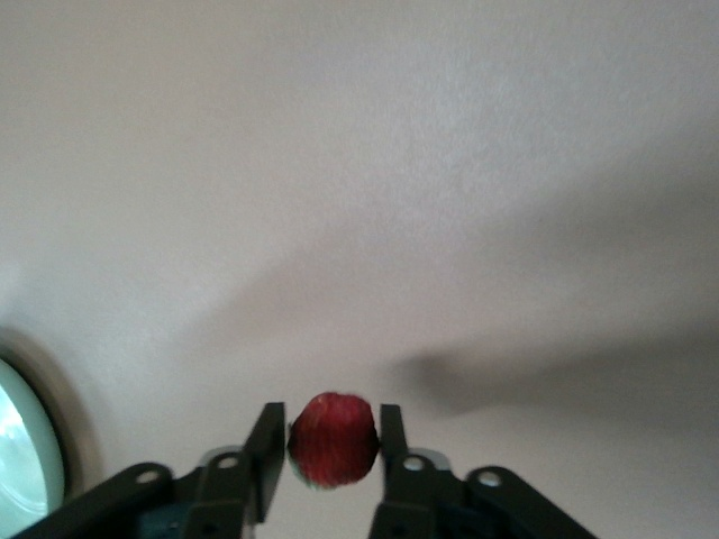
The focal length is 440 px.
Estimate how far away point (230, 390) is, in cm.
26.1
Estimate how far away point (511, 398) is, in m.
0.19
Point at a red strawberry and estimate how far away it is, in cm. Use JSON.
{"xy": [333, 444], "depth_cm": 14.5}
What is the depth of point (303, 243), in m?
0.22
